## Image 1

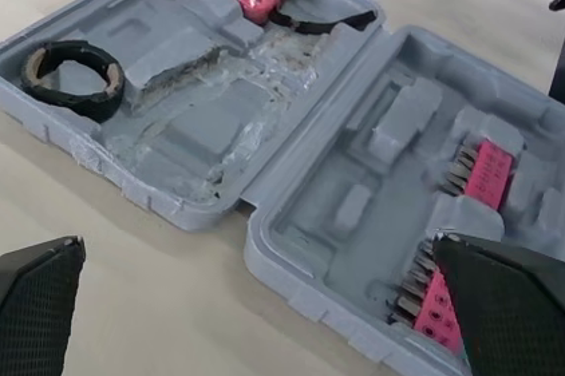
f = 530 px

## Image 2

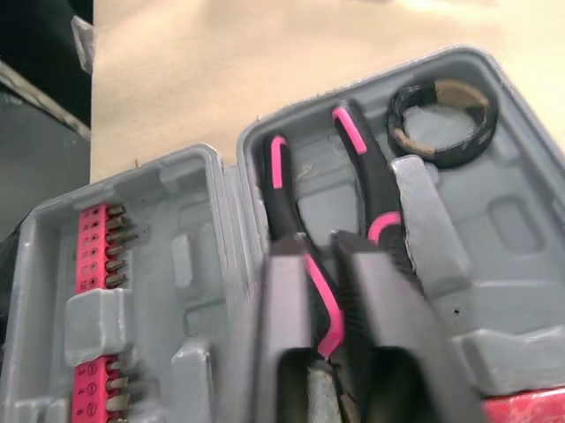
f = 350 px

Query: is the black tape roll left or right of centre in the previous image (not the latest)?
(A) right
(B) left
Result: (B) left
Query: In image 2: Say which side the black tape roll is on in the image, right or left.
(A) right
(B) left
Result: (A) right
